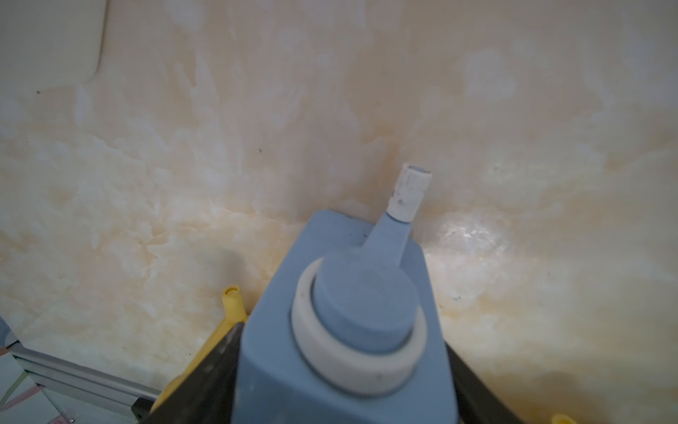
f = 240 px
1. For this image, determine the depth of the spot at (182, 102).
0.12 m.
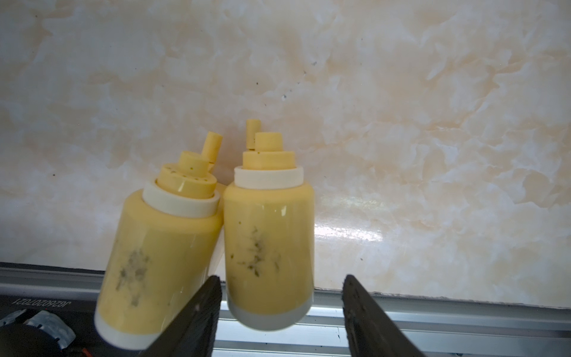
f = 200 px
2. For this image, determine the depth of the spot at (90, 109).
0.15 m.
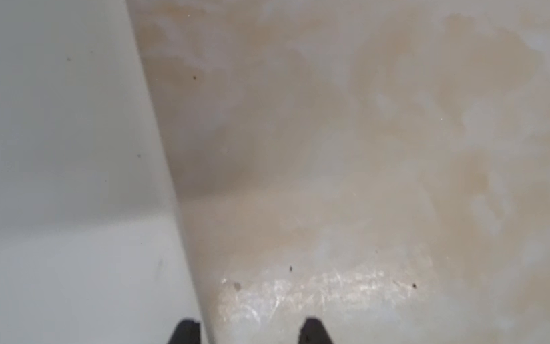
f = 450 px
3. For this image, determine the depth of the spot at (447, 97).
0.13 m.
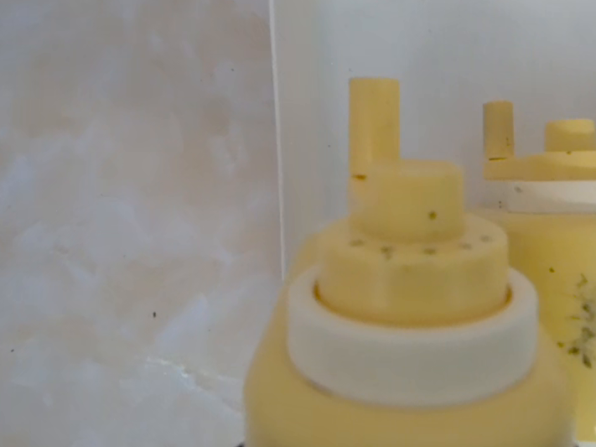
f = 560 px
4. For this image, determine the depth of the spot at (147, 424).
0.24 m.
